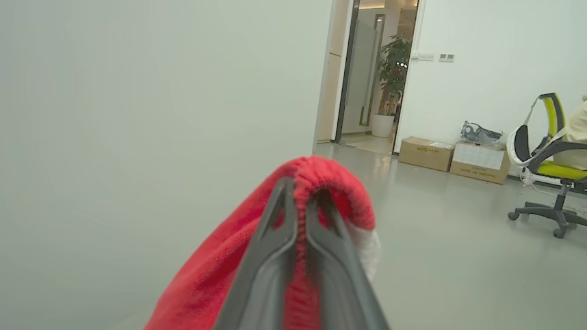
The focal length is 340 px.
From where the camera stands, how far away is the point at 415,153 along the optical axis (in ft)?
11.330

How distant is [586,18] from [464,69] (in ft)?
3.393

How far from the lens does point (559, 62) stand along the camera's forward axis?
9.581 feet

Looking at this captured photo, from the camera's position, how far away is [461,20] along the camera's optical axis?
10.955 feet

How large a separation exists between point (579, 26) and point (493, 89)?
0.824m

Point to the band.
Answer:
(323,173)

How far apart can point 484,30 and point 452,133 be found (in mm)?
1033

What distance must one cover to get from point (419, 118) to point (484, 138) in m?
0.684

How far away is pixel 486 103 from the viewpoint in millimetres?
3267

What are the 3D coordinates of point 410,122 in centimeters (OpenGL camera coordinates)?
(129.0, 46.9, -370.7)

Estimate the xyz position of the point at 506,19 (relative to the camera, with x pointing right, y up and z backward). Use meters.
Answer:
(2.007, 1.375, -3.117)

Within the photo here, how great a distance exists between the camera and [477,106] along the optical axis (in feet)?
10.884

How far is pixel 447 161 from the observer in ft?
10.735

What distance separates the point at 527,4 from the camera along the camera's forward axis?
3019mm

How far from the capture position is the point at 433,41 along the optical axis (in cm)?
351.0
